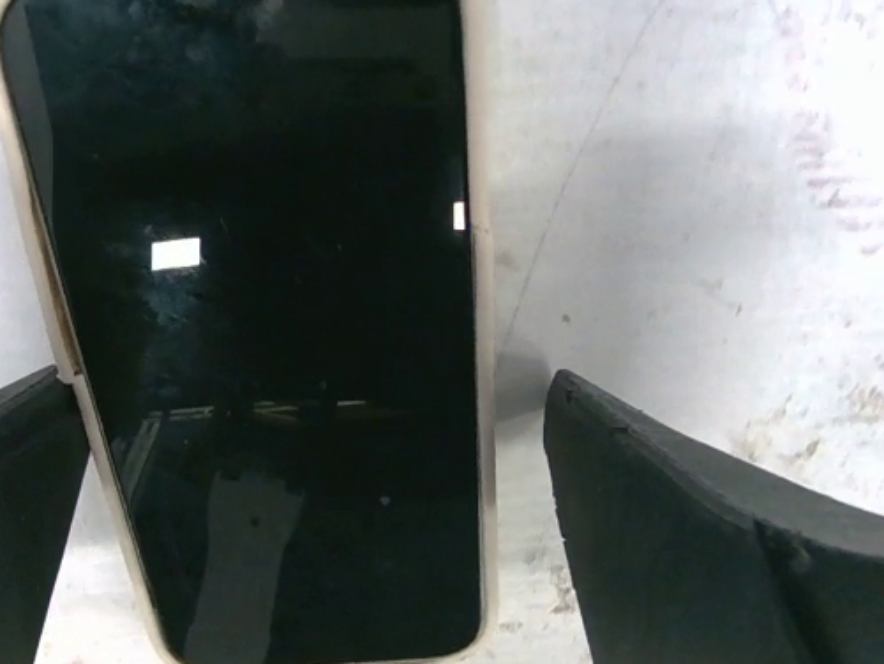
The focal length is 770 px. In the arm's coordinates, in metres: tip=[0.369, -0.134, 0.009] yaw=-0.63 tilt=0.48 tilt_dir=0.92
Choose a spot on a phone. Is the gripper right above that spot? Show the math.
Phone: at (263, 304)
Spot straight below the gripper: (310, 382)
Gap right in the picture ≈ -0.008 m
Gap up in the picture ≈ 0.019 m
Picture right, in the arm's axes = (cos(yaw), sin(yaw)) = (cos(-0.63), sin(-0.63)) = (0.808, -0.589)
Picture up, in the arm's axes = (-sin(yaw), cos(yaw)) = (0.589, 0.808)
Move = gap right * picture right + gap up * picture up = -0.008 * (0.808, -0.589) + 0.019 * (0.589, 0.808) = (0.005, 0.020) m
Goal = tip + move = (0.369, -0.134) + (0.005, 0.020) = (0.374, -0.114) m
Distance to move = sqrt(0.005^2 + 0.020^2) = 0.021 m
Lined up (within 0.02 m)? 0.021 >= 0.02, so no
